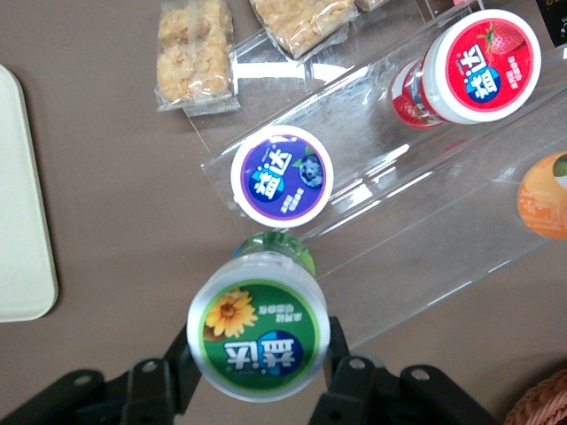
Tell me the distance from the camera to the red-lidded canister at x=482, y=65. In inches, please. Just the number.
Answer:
6.8
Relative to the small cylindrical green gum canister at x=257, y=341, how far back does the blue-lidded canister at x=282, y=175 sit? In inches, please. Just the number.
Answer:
2.1
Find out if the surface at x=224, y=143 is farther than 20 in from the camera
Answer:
no
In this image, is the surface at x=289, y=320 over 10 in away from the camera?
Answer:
no
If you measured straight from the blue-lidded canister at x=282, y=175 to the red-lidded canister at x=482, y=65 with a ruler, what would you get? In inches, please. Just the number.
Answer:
4.6
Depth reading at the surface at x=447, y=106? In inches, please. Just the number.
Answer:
7.1
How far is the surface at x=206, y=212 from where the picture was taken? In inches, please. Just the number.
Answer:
14.0
